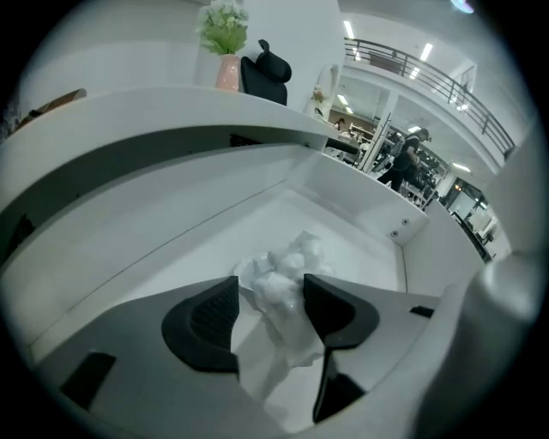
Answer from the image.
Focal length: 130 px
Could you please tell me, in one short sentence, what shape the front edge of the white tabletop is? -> The front edge of the white tabletop is curved.
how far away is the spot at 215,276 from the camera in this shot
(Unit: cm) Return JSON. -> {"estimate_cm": 10.4}
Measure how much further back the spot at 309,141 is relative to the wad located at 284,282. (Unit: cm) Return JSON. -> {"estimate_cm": 14.0}
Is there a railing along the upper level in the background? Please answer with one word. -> Yes
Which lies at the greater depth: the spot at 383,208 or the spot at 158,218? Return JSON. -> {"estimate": "spot at 383,208"}
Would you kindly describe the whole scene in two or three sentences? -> A gripper with black fingertips is holding a crumpled white wad inside an open white drawer. Above the drawer is a white surface with a pink vase of pale flowers and a black object on it. In the background is a bright, busy indoor space with people, equipment and an upper level with a railing.
